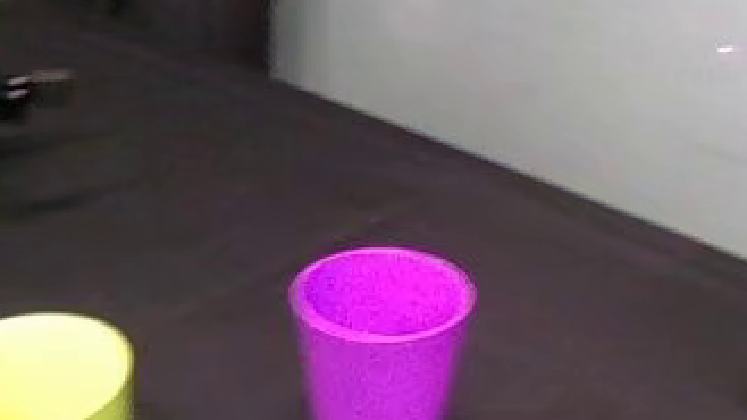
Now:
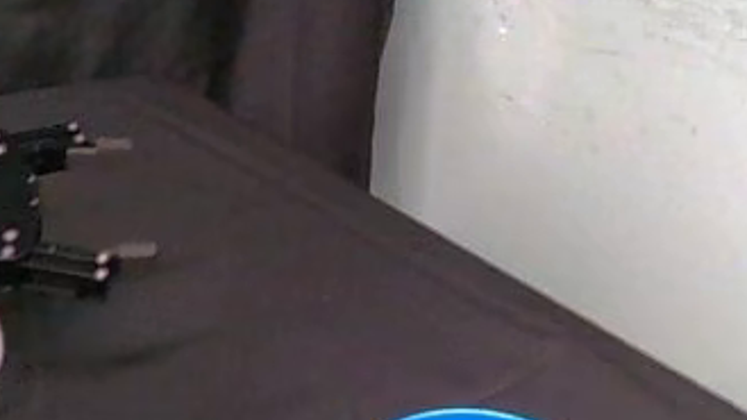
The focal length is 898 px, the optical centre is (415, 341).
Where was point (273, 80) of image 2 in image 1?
[174, 0]
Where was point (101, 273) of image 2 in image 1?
[17, 93]
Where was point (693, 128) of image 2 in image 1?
[573, 3]
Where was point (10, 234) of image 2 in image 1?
out of view
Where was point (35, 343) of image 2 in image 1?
out of view
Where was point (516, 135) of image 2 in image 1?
[413, 36]
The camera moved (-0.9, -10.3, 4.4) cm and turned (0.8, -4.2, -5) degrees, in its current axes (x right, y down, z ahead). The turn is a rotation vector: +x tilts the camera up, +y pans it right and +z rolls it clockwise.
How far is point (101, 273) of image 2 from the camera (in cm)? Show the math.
Same point in image 1: (17, 93)
Lens distortion: small
Without the rotation = (17, 93) rotated by (-0.8, 4.2, 5) degrees = (116, 83)
Shift in y = 83 − 273 = -190 px
Pixels from centre = 83 − 341 = -258 px
Depth = (focal length × move down − pixels from centre × move ahead) / shift = (898 × (-10.3) − (-258) × 4.4) / (-190) = (-9249.4 − (-1135.2)) / (-190) = -8114.2 / (-190) = 42.7 cm
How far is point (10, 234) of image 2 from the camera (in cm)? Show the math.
Same point in image 1: out of view, so can't triangulate
Depth by eye ≈ 41.7 cm
